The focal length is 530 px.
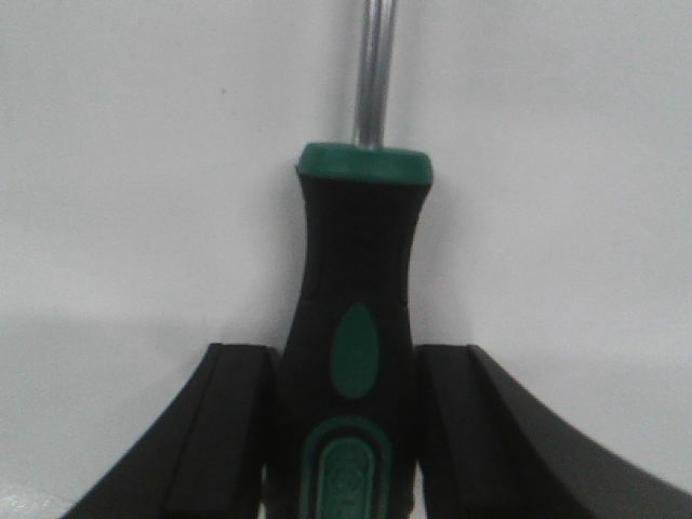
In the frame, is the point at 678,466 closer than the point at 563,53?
No

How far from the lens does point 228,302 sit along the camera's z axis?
0.131m

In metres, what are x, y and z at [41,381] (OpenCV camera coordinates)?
(-0.075, 0.034, 0.135)

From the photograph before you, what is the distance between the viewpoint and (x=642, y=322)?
0.438 ft

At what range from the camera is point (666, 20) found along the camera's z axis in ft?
0.381

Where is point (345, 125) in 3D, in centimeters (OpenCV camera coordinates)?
(0.0, -2.6, 11.9)

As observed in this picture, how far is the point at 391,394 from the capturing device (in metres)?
0.105

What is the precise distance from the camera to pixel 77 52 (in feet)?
0.382

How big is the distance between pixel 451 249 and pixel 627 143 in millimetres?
46

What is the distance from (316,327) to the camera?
105 mm

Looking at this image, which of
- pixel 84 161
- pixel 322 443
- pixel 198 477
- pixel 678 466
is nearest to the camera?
pixel 198 477

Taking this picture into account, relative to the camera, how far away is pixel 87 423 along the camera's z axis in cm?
13.7

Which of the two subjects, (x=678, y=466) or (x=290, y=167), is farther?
(x=678, y=466)

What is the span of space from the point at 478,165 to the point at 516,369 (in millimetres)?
53

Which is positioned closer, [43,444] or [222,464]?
[222,464]

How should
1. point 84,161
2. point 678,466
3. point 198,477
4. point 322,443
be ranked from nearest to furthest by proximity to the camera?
point 198,477, point 322,443, point 84,161, point 678,466

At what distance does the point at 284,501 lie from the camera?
0.334ft

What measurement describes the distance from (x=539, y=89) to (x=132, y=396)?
0.122m

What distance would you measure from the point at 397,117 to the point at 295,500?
0.081 m

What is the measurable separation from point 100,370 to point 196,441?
0.069 metres

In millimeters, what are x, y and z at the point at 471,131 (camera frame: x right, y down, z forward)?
(29, -25, 121)

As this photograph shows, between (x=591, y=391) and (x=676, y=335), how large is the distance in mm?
25

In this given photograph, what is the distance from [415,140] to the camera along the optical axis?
122 mm
